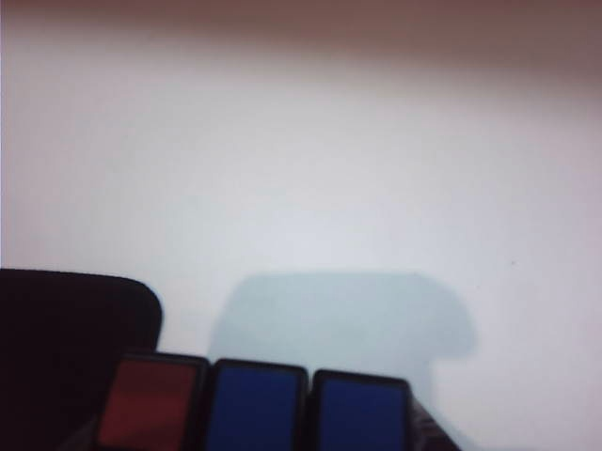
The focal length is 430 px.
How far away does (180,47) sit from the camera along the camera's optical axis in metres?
0.210

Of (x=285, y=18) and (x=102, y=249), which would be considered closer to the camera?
(x=102, y=249)

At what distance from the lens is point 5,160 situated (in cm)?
18.0

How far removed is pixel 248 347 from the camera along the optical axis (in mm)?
141

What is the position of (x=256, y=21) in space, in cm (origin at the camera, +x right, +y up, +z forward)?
(-2.5, 10.3, 21.8)

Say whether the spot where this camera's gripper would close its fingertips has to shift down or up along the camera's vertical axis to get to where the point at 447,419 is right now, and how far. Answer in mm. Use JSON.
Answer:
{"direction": "down", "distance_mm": 22}

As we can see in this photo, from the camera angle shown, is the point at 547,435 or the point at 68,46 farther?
the point at 68,46

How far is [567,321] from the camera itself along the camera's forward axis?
0.143 metres

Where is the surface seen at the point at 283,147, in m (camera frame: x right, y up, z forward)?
(-0.010, 0.032, 0.180)

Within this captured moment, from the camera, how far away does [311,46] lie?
20.9 centimetres

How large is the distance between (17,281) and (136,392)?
100 millimetres

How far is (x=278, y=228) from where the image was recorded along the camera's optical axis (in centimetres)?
16.2

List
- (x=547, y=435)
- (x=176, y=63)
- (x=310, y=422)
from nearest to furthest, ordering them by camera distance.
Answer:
(x=310, y=422)
(x=547, y=435)
(x=176, y=63)

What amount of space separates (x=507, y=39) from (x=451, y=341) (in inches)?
5.99

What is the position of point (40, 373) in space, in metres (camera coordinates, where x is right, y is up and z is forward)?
(-0.084, -0.047, 0.136)

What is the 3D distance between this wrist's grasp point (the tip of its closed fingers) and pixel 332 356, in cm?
4.8

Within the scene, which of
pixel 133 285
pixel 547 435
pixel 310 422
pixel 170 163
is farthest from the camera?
pixel 170 163

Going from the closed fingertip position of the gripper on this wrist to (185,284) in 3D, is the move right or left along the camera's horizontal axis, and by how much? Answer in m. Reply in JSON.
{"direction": "left", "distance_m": 0.034}

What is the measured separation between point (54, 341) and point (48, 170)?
75 millimetres

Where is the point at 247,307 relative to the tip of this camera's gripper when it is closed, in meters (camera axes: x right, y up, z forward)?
(-0.011, 0.008, 0.052)

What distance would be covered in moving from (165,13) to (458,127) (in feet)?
0.521

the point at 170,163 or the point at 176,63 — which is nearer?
the point at 170,163

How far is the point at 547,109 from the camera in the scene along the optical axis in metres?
0.186

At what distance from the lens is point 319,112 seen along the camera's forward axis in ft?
0.619

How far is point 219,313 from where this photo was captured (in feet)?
0.483

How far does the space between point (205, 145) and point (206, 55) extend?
5.5 cm

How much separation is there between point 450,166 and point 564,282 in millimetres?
59
